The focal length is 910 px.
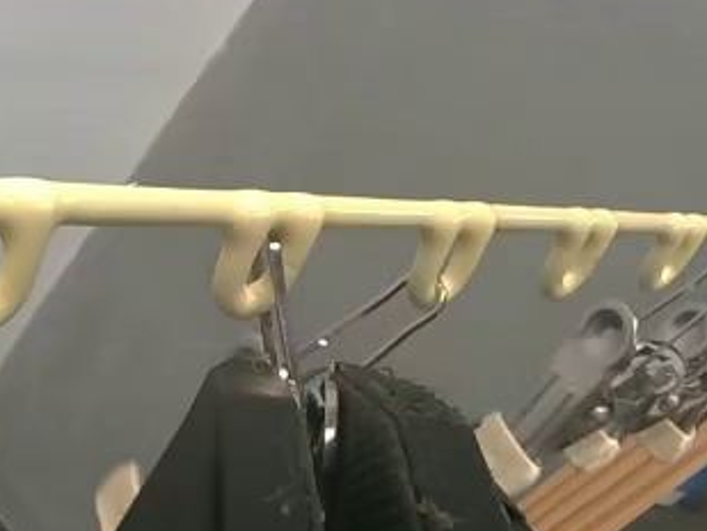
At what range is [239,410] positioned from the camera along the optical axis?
0.259 feet

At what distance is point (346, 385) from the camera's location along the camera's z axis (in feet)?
0.300

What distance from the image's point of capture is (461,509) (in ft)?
0.233

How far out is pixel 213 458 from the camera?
7.3 centimetres

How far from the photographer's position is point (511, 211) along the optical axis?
6.27 inches

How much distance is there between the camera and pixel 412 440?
0.078 metres

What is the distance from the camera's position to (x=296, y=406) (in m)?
0.082
